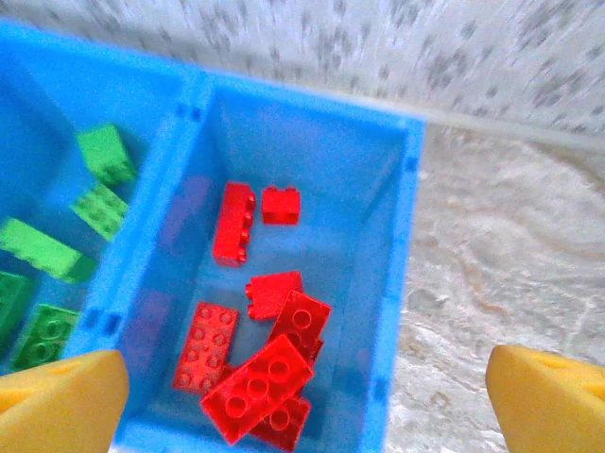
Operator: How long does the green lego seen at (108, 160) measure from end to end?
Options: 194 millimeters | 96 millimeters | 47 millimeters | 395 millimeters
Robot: 47 millimeters
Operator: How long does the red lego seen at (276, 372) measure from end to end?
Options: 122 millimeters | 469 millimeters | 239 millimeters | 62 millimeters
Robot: 62 millimeters
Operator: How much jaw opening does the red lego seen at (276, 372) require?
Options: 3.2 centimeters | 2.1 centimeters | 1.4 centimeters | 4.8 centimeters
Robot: 3.2 centimeters
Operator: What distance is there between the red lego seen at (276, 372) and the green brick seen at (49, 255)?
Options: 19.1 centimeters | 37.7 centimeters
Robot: 19.1 centimeters
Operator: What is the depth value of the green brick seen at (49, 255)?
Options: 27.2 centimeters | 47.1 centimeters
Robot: 27.2 centimeters
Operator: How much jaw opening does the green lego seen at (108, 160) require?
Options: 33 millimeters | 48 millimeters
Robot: 33 millimeters
